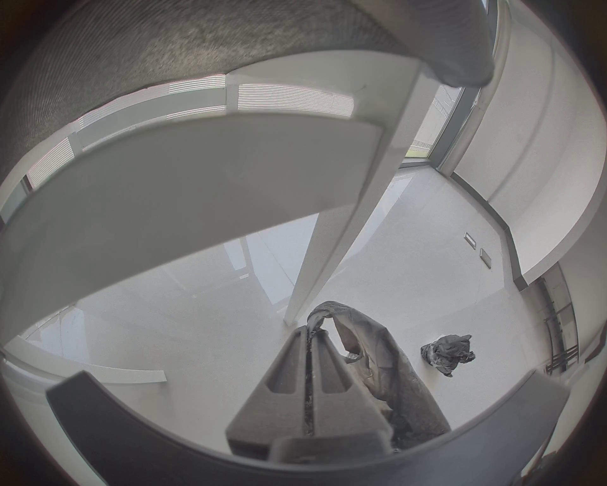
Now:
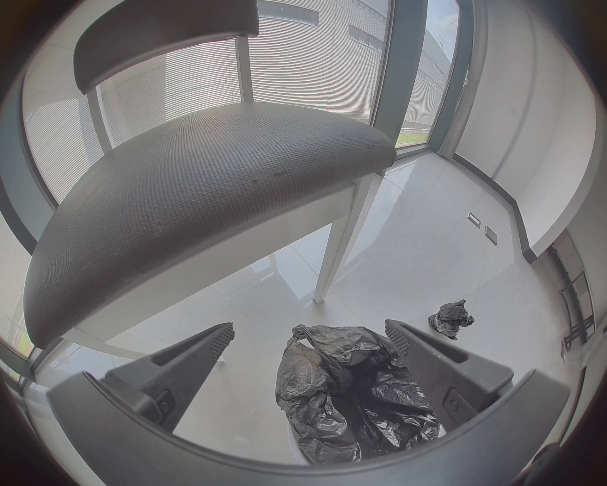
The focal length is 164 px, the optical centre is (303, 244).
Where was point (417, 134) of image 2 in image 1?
[417, 151]
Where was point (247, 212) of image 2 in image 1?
moved
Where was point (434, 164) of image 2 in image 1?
[432, 179]
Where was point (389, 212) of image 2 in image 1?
[384, 220]
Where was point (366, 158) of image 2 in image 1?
moved
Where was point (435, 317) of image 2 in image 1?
[430, 349]
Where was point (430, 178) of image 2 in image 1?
[427, 192]
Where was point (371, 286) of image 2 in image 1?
[358, 305]
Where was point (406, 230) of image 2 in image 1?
[401, 243]
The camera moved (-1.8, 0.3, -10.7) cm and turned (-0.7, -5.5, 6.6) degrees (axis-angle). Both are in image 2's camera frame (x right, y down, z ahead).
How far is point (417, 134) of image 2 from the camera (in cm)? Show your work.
Same point in image 1: (417, 151)
Lens distortion: too large to triangulate
Depth by eye ≈ 128.3 cm
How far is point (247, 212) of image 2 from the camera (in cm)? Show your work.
Same point in image 1: it moved, so can't triangulate
Depth by eye ≈ 7.5 cm
